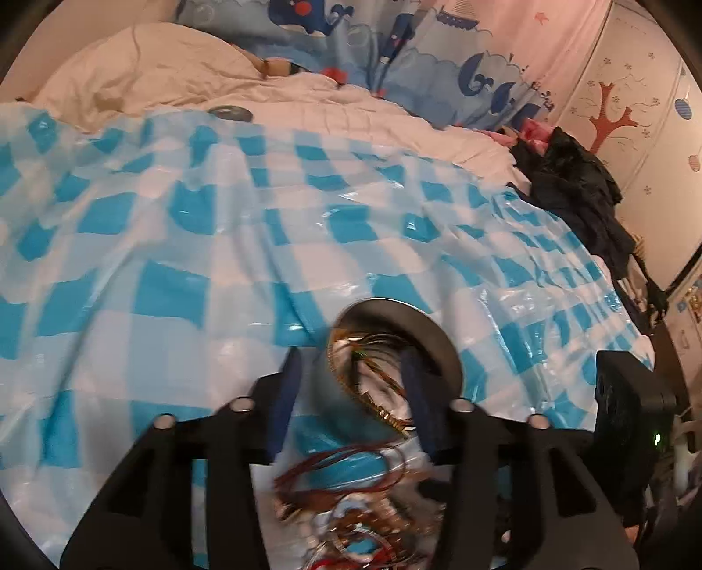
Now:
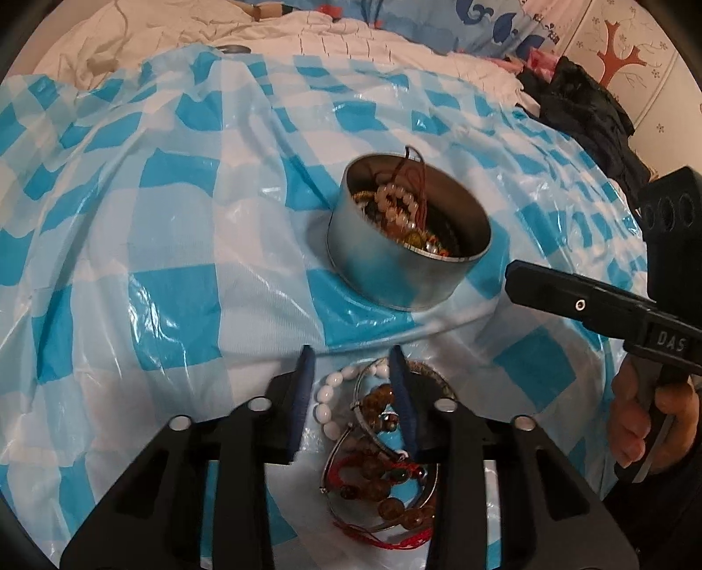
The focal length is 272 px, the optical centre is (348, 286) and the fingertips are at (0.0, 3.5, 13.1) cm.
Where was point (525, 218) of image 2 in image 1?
[503, 338]
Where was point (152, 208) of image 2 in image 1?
[146, 339]
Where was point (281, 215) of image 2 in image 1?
[267, 355]
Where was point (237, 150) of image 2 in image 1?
[228, 266]
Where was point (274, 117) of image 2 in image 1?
[266, 232]
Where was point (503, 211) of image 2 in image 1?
[481, 340]
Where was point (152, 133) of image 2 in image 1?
[145, 241]
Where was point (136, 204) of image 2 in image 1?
[130, 331]
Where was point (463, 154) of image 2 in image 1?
[449, 271]
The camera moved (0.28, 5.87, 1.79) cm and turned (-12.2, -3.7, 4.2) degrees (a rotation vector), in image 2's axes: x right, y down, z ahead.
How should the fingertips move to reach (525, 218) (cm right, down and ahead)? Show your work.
In image 1: (503, 338)
Lens distortion: too large to triangulate
Estimated depth ≈ 23.0 cm
Right of the camera ≈ 18.3 cm
Down from the camera ≈ -7.0 cm
From the fingertips = (right, down, depth) − fingertips = (18.3, -7.0, 23.0) − (0.0, 3.5, 13.1) = (18.3, -10.5, 9.9) cm
If I closed now, would that point be between the fingertips? no
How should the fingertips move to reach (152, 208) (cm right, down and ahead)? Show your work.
In image 1: (146, 339)
Lens distortion: too large to triangulate
Estimated depth ≈ 12.5 cm
Right of the camera ≈ -11.6 cm
Down from the camera ≈ -4.6 cm
From the fingertips = (right, down, depth) − fingertips = (-11.6, -4.6, 12.5) − (0.0, 3.5, 13.1) = (-11.6, -8.1, -0.6) cm
If I closed now, would that point be between the fingertips? no
